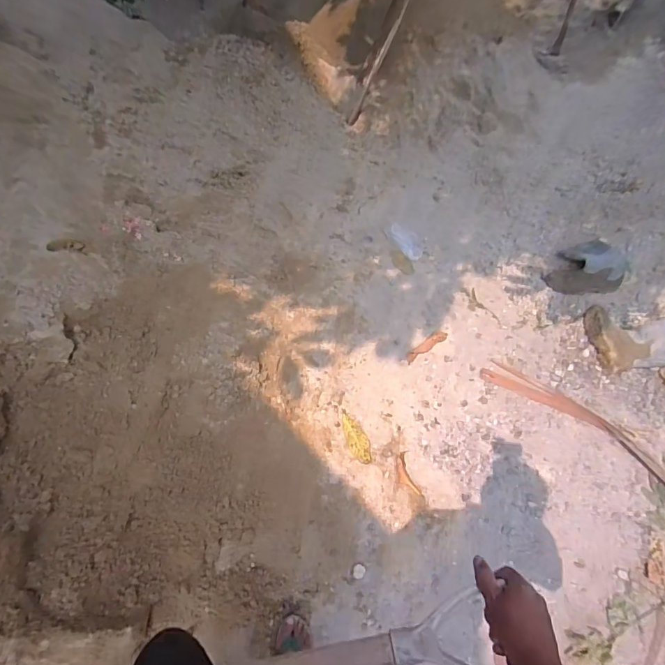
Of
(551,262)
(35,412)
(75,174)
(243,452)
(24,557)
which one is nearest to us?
(24,557)

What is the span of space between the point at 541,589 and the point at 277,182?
5.764 ft

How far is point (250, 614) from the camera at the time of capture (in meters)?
1.182

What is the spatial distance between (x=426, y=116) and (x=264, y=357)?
1.569m

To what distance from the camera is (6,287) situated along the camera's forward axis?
1187 millimetres

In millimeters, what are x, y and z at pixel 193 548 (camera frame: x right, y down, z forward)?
(-411, 640, 1204)

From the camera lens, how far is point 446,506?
4.451 ft

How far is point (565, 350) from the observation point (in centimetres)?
163.5

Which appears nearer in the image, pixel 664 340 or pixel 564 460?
pixel 564 460

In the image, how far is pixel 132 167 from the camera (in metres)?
1.611

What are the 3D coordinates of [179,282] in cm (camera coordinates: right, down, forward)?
(-54.0, -17.3, 145.9)

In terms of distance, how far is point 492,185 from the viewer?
2.073 meters

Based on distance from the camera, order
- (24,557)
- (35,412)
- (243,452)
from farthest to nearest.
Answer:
1. (243,452)
2. (35,412)
3. (24,557)

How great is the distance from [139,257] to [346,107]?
1.299 metres

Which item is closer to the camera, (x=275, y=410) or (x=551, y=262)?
(x=275, y=410)

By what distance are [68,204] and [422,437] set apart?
4.903 feet

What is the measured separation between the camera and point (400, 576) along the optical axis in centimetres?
126.2

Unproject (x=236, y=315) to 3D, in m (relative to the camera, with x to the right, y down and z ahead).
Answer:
(-0.347, -0.059, 1.496)

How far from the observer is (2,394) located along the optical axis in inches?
43.30

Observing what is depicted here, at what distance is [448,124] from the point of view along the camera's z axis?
7.304 ft

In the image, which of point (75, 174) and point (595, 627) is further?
point (75, 174)

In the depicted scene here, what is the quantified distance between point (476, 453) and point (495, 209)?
3.867 ft

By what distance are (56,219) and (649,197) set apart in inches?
95.75
